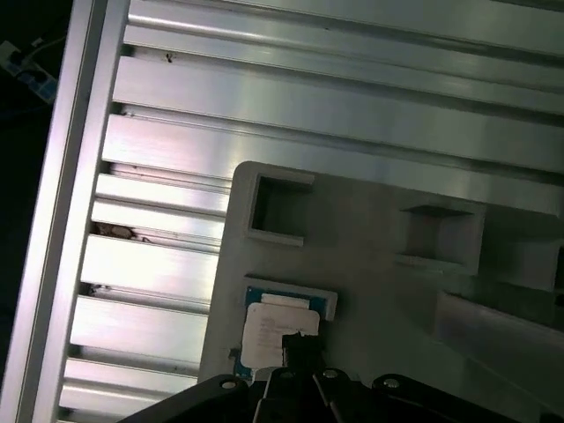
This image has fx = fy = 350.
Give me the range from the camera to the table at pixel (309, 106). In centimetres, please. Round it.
23cm

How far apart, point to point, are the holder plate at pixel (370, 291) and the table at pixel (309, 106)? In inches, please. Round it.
5in

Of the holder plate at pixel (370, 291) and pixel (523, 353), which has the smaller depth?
pixel (523, 353)

